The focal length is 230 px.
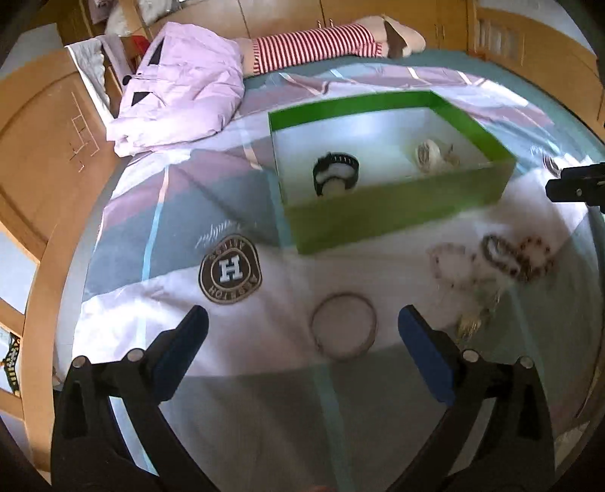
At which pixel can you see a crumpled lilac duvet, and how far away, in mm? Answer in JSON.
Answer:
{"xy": [178, 87], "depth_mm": 419}

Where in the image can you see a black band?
(336, 175)

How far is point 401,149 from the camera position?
309 mm

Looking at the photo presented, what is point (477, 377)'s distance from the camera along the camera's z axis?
0.050 metres

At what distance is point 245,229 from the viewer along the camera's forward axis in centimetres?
27.1

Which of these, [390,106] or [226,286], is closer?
[226,286]

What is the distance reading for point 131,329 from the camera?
0.707 feet

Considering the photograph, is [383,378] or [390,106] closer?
[383,378]

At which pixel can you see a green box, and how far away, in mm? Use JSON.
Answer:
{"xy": [393, 214], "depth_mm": 207}

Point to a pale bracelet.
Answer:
(428, 154)

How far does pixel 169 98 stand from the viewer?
431 millimetres

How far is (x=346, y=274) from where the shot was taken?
21.4cm

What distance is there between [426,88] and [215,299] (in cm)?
66.9

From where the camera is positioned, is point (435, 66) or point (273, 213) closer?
point (273, 213)

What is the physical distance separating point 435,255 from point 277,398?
199 millimetres

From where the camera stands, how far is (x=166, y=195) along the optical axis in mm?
357

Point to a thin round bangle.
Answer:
[343,325]

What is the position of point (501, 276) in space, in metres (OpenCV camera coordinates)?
(0.208, 0.037, 0.175)

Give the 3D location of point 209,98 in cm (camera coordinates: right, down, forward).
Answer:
(-22.1, -33.5, 44.4)

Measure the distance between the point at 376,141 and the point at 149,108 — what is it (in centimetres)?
52.7

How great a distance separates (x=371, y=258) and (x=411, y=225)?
0.061m

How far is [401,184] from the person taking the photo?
0.582ft
